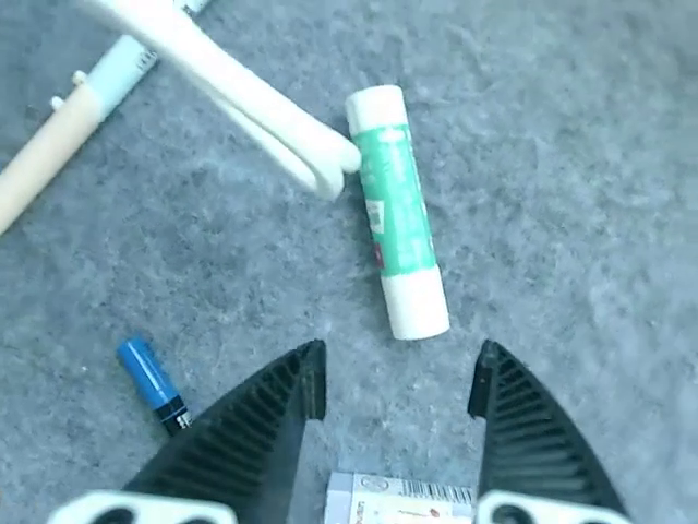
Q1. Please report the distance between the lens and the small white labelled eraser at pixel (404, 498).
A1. ~17.0 cm

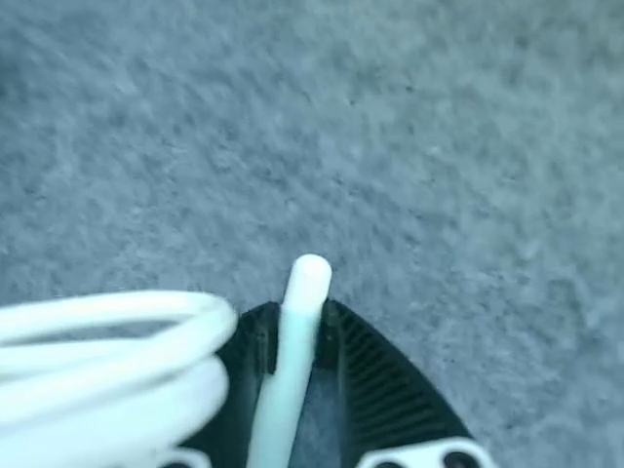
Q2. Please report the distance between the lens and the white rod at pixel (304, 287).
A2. ~11.9 cm

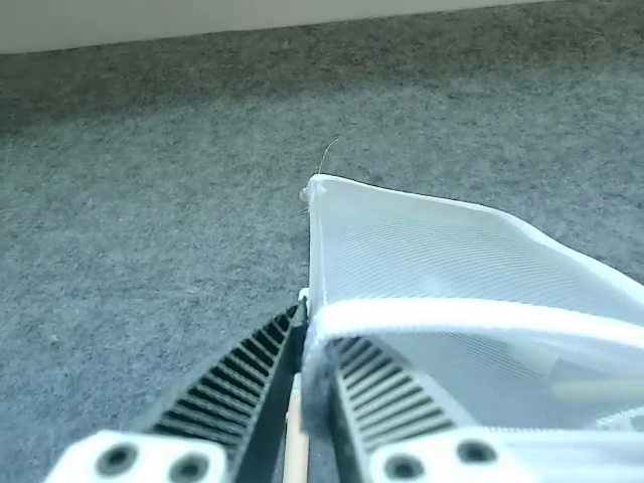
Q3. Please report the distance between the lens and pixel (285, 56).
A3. ~42.8 cm

